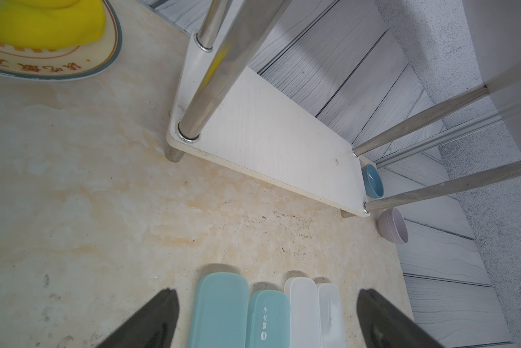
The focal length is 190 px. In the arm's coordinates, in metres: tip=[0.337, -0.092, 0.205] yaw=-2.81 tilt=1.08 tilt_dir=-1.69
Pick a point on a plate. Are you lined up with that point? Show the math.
Plate: pixel (74, 62)
Spot straight below the gripper: (158, 289)
Offset right in the image ≈ -0.147 m
Offset up in the image ≈ 0.228 m
Image right, in the arm's axes = (cos(yaw), sin(yaw)) = (cos(-2.81), sin(-2.81)) = (-0.946, -0.326)
Image up, in the arm's axes = (-sin(yaw), cos(yaw)) = (0.326, -0.946)
Move = offset right · image right + offset up · image up = -0.147 · (-0.946, -0.326) + 0.228 · (0.326, -0.946) = (0.213, -0.168) m
Target = tip + move = (0.337, -0.092) + (0.213, -0.168) = (0.550, -0.260) m
Distance to move = √(0.213² + (-0.168)²) = 0.271 m
Lined up (within 0.02 m)? 0.271 ≥ 0.02, so no
